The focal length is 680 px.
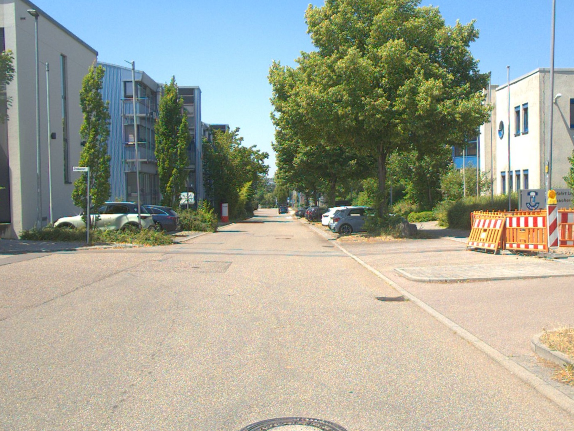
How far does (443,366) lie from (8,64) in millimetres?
22527

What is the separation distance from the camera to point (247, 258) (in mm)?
21283

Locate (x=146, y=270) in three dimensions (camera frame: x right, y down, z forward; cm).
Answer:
(-344, 128, 1703)

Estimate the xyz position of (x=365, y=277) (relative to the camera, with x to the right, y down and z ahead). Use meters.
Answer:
(1.81, 1.35, 15.54)

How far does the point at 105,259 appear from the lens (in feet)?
67.2

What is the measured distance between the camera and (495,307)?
1027 centimetres

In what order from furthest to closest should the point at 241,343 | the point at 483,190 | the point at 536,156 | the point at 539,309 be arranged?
1. the point at 483,190
2. the point at 536,156
3. the point at 539,309
4. the point at 241,343

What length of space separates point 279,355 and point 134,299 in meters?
5.02

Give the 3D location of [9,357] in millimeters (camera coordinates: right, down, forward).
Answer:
(-2858, 1395, 7249)

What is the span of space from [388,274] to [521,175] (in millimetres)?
24319

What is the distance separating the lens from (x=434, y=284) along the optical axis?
13372 millimetres

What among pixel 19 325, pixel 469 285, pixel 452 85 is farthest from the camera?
pixel 452 85

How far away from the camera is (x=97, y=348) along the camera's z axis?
303 inches

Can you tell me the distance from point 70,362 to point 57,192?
91.7ft

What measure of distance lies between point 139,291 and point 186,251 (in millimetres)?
11699

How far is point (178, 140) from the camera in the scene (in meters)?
42.2

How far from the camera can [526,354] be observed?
6.99 meters

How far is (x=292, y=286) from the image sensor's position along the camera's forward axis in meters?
13.6

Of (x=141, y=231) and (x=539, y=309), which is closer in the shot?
(x=539, y=309)

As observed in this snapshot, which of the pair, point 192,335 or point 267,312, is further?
point 267,312

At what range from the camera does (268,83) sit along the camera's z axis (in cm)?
3169

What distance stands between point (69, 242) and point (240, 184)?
45.4 metres

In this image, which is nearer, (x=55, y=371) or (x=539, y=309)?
(x=55, y=371)
